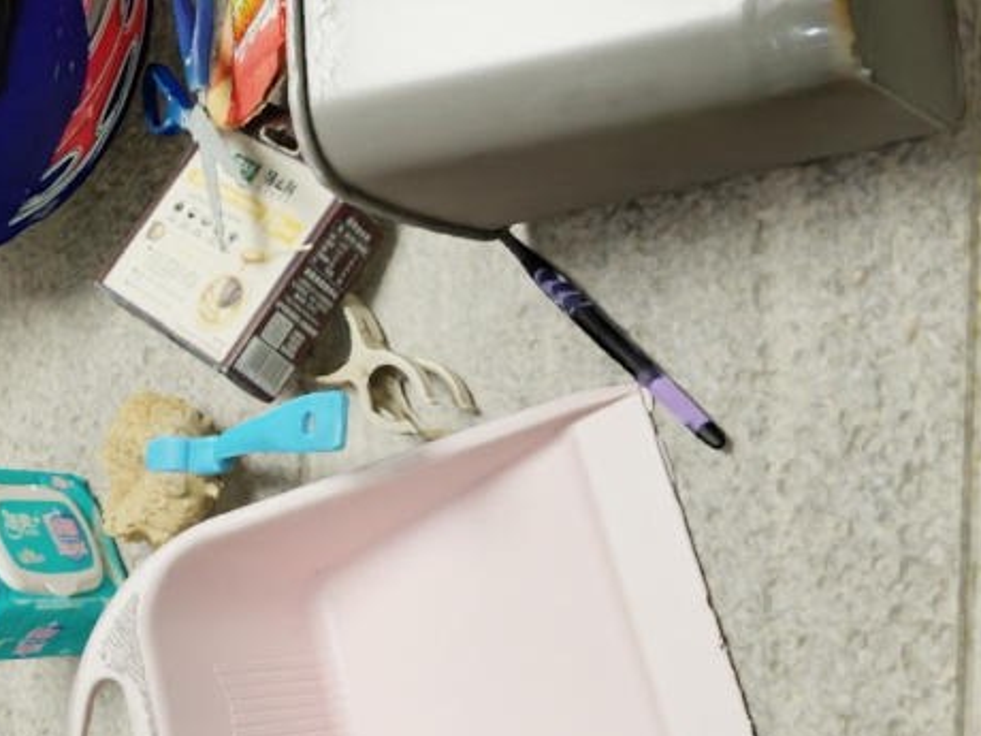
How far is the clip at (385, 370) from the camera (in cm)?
93.6
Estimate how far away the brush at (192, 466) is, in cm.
93.1
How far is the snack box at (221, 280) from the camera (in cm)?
97.3
